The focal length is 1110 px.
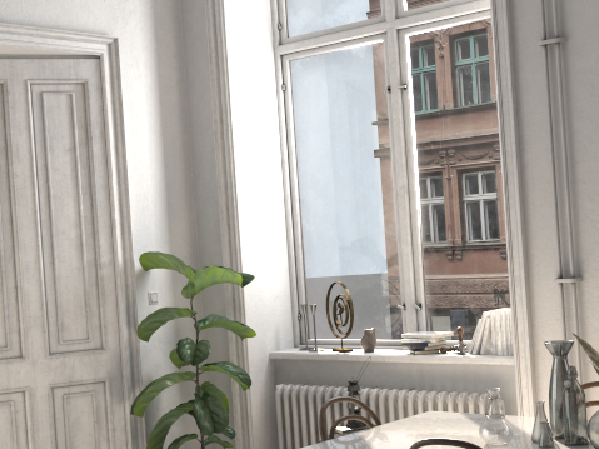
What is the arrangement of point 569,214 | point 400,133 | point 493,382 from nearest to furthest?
1. point 569,214
2. point 493,382
3. point 400,133

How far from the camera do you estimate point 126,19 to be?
6.73 meters

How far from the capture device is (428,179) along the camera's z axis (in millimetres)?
6629

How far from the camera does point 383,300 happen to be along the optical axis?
6.84m

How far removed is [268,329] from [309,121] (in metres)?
1.35

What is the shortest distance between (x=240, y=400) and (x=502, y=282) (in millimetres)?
1763

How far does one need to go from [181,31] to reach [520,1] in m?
2.33

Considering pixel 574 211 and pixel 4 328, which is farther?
pixel 4 328

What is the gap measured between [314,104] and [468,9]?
1.20 metres

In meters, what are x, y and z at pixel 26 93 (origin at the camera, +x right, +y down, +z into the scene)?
(-1.57, -0.76, 6.32)

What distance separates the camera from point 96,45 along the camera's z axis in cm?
651

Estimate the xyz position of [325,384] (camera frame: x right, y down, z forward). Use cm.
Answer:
(16, 98, 684)

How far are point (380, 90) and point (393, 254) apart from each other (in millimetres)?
992

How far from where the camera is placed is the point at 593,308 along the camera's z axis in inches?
217

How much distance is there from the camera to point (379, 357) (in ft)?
21.3

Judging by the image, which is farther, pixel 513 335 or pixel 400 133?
pixel 400 133

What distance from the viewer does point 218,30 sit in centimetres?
691

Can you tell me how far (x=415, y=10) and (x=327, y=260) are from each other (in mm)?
1629

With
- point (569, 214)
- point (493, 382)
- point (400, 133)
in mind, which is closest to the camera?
point (569, 214)

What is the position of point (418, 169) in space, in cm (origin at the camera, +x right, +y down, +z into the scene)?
(69, -32, 667)

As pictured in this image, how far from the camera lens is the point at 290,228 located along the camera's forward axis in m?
7.21

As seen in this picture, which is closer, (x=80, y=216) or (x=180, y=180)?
(x=80, y=216)

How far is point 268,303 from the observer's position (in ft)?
23.1
